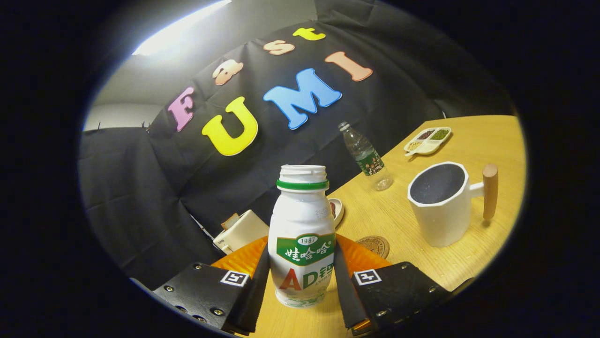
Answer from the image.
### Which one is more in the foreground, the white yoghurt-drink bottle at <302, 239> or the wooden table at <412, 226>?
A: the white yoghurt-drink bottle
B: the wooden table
A

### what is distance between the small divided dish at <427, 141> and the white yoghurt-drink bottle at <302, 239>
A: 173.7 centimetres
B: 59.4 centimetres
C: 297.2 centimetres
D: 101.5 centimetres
B

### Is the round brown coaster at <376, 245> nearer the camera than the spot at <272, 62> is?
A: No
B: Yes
B

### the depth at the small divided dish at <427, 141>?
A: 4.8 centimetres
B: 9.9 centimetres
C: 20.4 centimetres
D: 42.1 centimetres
D

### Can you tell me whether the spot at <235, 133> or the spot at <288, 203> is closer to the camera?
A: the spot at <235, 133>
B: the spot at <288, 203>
B

